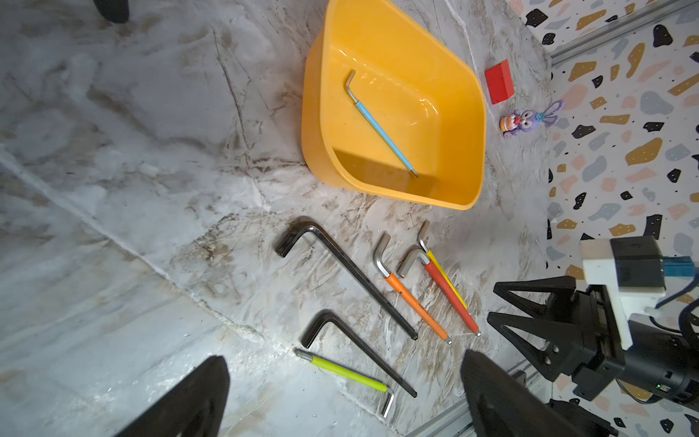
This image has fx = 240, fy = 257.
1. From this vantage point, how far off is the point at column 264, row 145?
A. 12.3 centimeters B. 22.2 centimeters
B. 22.2 centimeters
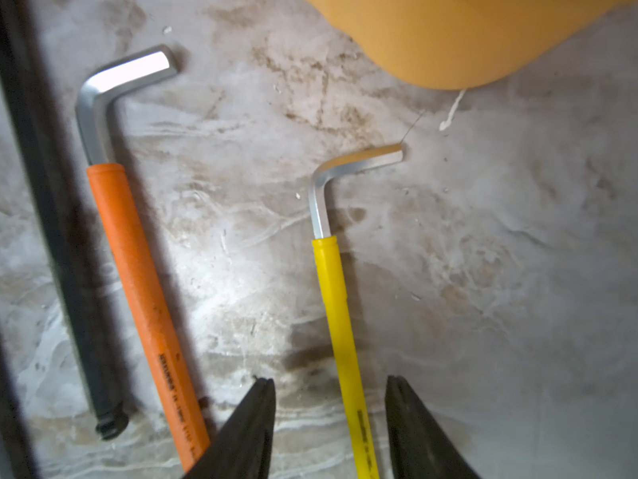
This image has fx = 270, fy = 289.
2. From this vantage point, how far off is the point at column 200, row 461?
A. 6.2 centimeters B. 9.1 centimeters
A. 6.2 centimeters
